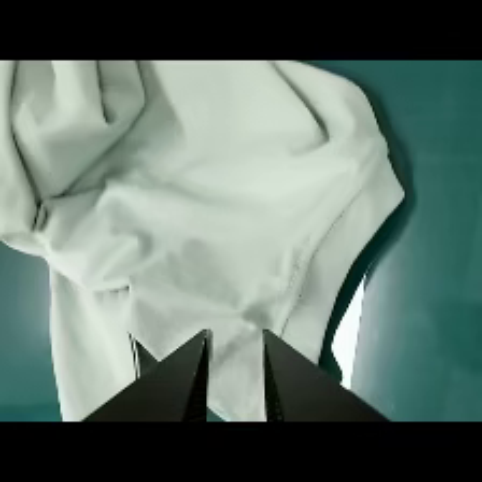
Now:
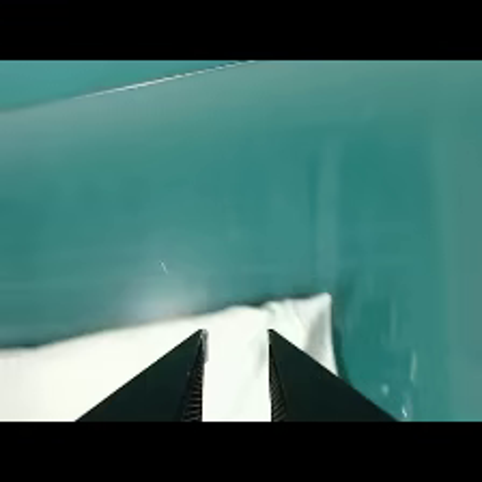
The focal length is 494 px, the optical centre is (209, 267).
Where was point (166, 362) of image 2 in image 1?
on the gripper
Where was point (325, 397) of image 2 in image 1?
on the gripper
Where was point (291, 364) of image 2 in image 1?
on the gripper
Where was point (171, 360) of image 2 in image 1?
on the gripper
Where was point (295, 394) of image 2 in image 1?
on the gripper
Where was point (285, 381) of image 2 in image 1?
on the gripper
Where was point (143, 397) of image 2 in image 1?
on the gripper
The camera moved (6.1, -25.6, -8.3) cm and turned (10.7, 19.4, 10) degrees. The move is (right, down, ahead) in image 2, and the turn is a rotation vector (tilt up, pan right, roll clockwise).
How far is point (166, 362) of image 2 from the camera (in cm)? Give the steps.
In image 1: it moves with the camera, so can't triangulate
Estimated depth ≈ 13.5 cm
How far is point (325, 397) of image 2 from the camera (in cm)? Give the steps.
In image 1: it moves with the camera, so can't triangulate
Estimated depth ≈ 11.6 cm
